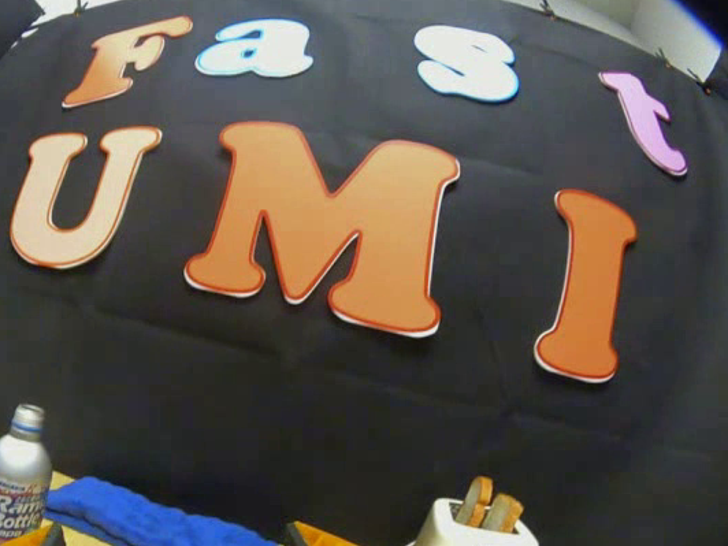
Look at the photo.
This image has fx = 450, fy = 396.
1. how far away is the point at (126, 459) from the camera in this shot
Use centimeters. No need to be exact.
about 54 cm
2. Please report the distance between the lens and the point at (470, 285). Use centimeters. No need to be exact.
about 61 cm
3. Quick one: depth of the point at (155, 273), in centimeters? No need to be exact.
about 63 cm
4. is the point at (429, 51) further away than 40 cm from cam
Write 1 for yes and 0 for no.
1
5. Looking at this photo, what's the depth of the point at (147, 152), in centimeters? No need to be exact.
about 72 cm
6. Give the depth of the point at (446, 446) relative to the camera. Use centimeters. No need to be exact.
about 56 cm
